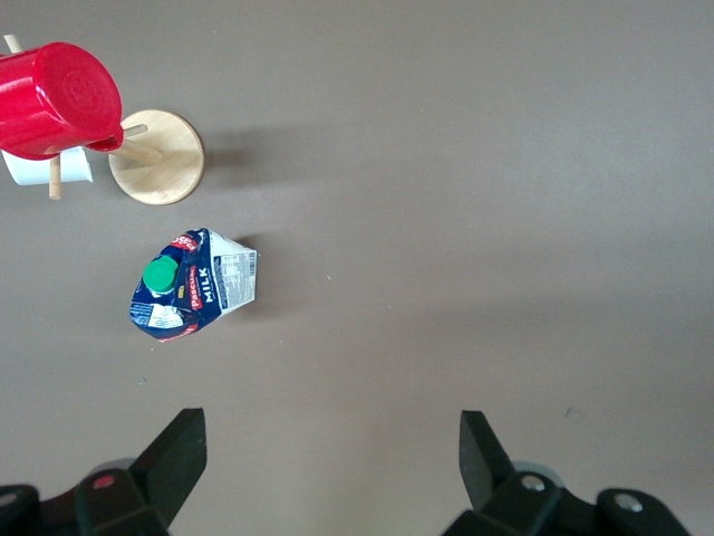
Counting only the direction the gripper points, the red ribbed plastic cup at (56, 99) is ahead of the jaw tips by 13.6 centimeters.
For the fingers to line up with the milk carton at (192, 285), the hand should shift 16.7 centimeters left.
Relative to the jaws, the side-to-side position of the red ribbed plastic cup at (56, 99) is 19.3 centimeters left.
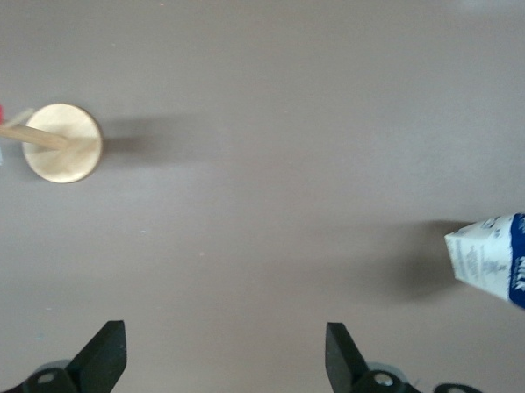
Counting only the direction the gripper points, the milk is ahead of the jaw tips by 28.0 centimeters.
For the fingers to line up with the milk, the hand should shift 33.6 centimeters right.
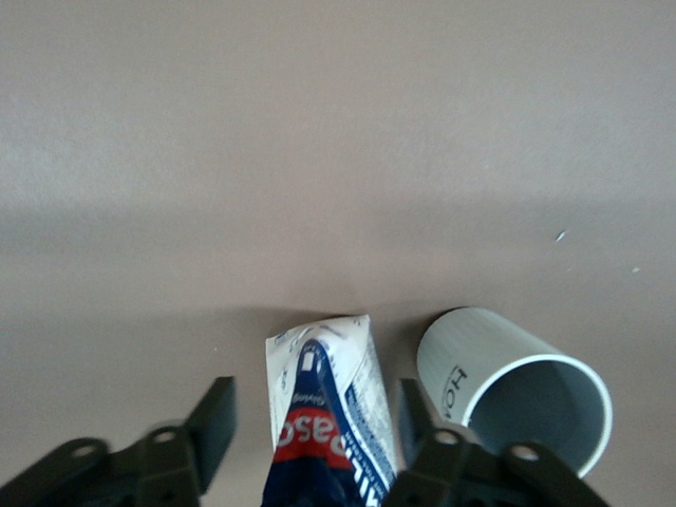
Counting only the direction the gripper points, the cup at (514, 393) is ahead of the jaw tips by 11.8 centimeters.
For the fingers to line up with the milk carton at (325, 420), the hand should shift 0.5 centimeters right.
